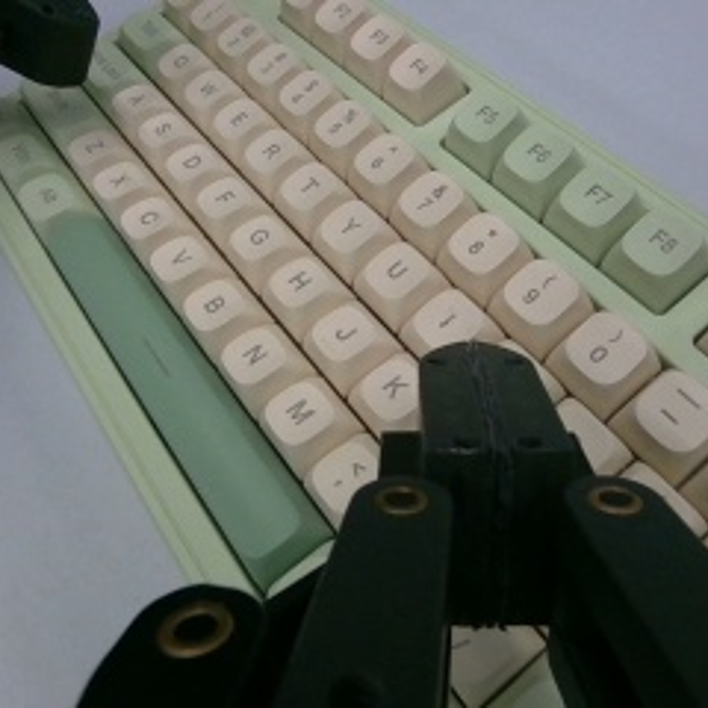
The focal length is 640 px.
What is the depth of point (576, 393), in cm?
13.6
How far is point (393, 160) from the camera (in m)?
0.165
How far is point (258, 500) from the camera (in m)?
0.129
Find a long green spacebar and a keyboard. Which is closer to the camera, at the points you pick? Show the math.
Long green spacebar: at (269, 523), depth ≈ 12.8 cm
Keyboard: at (287, 210), depth ≈ 17.1 cm
Comparison: 12.8 < 17.1
Closer: long green spacebar
